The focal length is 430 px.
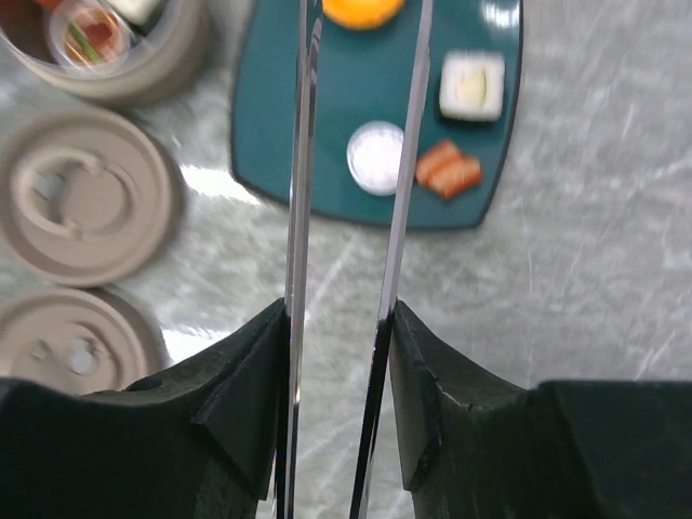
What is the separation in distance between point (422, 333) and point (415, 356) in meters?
0.017

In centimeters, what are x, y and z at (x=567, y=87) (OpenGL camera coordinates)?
(15.6, 12.5, -30.9)

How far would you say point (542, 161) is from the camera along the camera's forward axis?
30.7 centimetres

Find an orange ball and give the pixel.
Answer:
[362, 9]

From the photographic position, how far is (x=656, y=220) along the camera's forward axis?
1.021 ft

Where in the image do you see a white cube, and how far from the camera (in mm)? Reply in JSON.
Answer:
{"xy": [471, 84], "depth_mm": 268}

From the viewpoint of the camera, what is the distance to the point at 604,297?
0.308 metres

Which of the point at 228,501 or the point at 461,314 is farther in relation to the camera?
the point at 461,314

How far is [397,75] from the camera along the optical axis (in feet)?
0.946

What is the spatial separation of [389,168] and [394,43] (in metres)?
0.093

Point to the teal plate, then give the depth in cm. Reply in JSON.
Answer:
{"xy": [270, 141], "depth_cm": 27.6}

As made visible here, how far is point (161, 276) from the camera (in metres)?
0.290

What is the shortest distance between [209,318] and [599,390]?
0.286 meters

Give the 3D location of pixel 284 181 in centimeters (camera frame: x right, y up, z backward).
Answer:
(-4.5, 4.9, -27.5)

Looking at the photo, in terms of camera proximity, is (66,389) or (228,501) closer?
(228,501)

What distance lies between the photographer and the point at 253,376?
9.7 cm

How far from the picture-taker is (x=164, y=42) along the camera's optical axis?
24.2cm

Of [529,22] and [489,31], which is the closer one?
[489,31]

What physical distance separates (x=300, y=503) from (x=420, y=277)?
17.8cm

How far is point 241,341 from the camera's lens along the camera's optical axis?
0.103 meters
